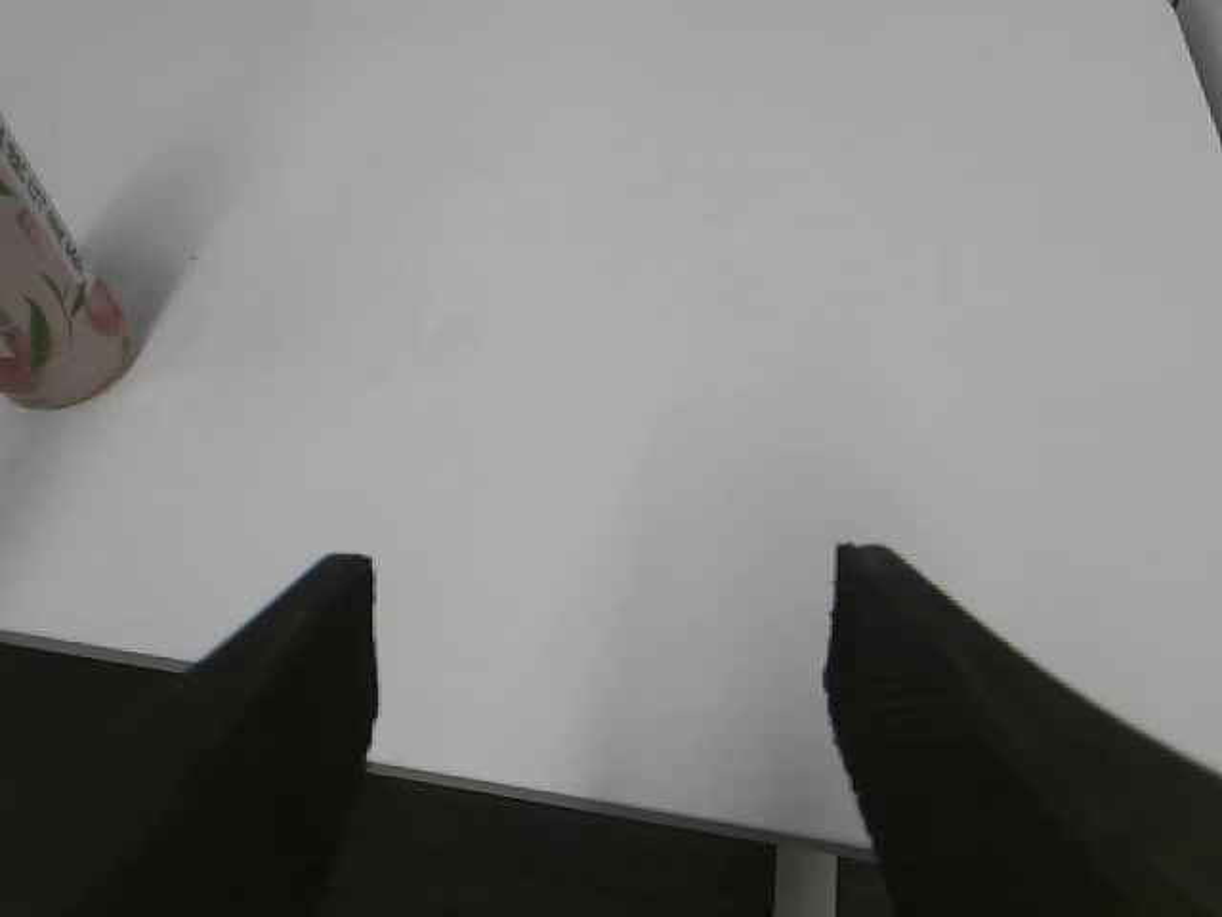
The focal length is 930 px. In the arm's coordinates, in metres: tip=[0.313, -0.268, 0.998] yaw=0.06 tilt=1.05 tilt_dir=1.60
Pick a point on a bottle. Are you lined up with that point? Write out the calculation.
Bottle: at (65, 342)
Going straight down, the gripper lands at: (561, 909)
Gap right in the image: about -0.207 m
Gap up in the image: about 0.208 m
Image right, in the arm's axes = (cos(yaw), sin(yaw)) = (cos(0.06), sin(0.06)) = (0.998, 0.060)
Image up, in the arm's axes = (-sin(yaw), cos(yaw)) = (-0.060, 0.998)
Move = gap right * image right + gap up * image up = -0.207 * (0.998, 0.060) + 0.208 * (-0.060, 0.998) = (-0.219, 0.195) m
Target = tip + move = (0.313, -0.268) + (-0.219, 0.195) = (0.094, -0.073) m
Length of the move = sqrt((-0.219)^2 + 0.195^2) = 0.293 m
Lined up (within 0.02 m)? 0.293 >= 0.02, so no
